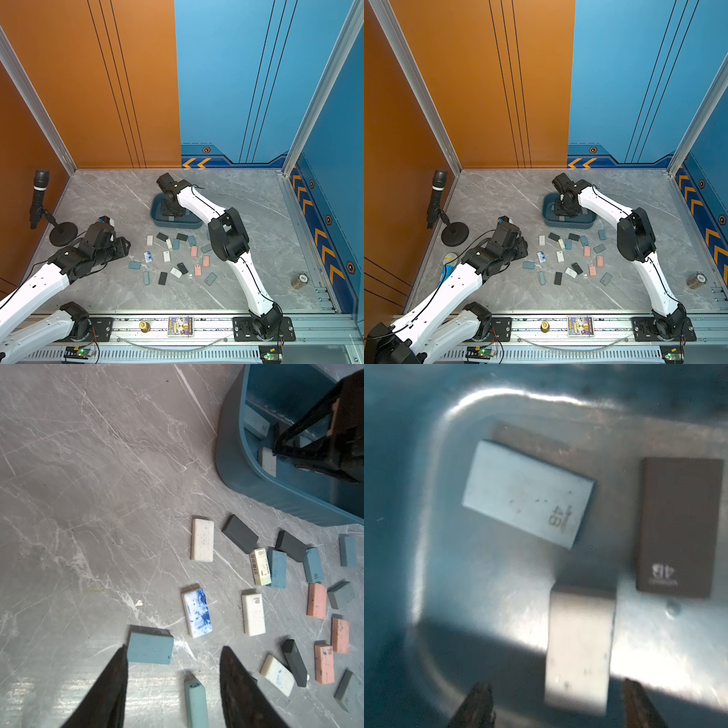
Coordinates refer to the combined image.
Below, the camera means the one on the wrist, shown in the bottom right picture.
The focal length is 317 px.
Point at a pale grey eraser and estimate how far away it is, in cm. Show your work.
Position in the image: (578, 649)
Edge pixels: (573, 710), (584, 587)
Apparent size = √((584 − 573)² + (710 − 587)²) = 123 px
Real size ≈ 4.7 cm
Distance from the camera = focal length × real size / apparent size = 317 × 4.7 / 123 = 12.1 cm
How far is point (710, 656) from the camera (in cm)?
11.9
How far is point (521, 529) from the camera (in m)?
0.13
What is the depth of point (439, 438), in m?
0.12
